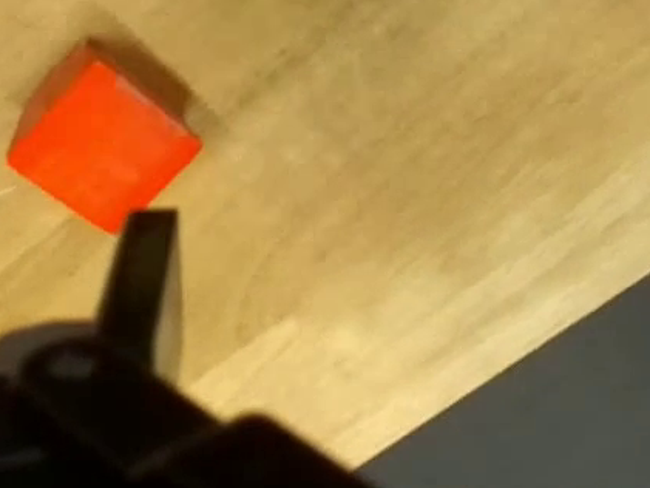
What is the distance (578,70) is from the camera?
0.353 m

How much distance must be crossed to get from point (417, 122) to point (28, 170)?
121mm

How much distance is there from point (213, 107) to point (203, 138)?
0.011 meters

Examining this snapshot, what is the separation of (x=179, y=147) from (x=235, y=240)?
6.1 cm

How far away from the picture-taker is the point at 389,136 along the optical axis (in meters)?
0.357

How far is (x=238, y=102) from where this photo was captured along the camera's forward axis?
0.344 metres

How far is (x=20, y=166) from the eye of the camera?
315 millimetres

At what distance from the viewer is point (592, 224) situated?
38.4 cm

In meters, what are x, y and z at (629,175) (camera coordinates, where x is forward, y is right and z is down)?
(0.375, 0.100, -0.023)

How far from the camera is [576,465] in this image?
0.445m

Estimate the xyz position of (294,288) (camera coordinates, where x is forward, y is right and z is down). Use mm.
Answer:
(383, -11, 14)

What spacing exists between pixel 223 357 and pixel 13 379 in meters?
0.284

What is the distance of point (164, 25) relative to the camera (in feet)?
1.075

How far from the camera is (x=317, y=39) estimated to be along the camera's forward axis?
13.24 inches

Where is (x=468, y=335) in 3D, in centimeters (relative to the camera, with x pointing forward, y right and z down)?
(40.3, 5.0, 3.2)

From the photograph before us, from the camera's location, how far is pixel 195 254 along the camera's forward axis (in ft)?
1.216

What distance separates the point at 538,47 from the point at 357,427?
15.6 cm
